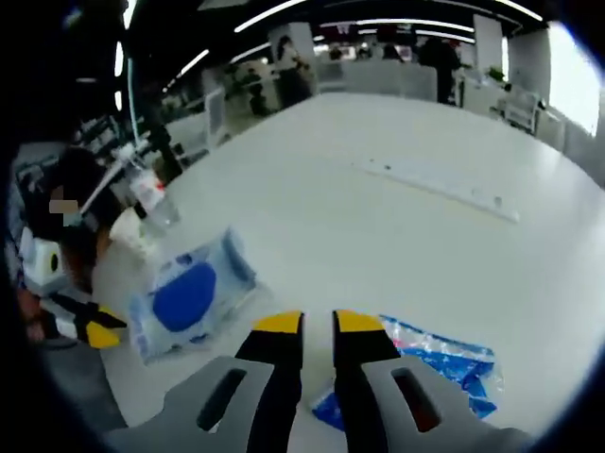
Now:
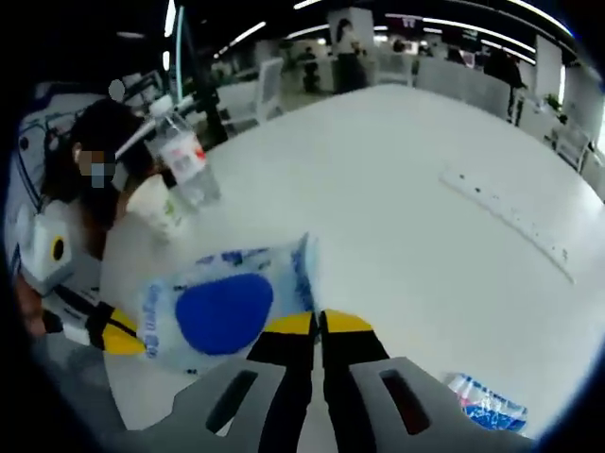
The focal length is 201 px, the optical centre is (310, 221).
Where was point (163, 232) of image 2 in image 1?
[140, 252]
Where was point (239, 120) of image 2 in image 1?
[191, 152]
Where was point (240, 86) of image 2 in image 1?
[190, 119]
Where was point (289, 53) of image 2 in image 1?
[234, 77]
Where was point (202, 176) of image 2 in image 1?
[163, 204]
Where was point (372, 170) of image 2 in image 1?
[293, 173]
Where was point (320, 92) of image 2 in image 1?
[267, 111]
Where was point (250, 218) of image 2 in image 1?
[203, 229]
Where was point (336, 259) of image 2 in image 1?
[263, 242]
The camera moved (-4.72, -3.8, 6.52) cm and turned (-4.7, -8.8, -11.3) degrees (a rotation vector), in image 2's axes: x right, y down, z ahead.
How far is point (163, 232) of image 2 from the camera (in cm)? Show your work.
Match in image 1: (140, 252)
Lens distortion: too large to triangulate
Depth: about 22.4 cm
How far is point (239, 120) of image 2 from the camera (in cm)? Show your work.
Match in image 1: (191, 152)
Lens distortion: too large to triangulate
Depth: about 118.2 cm
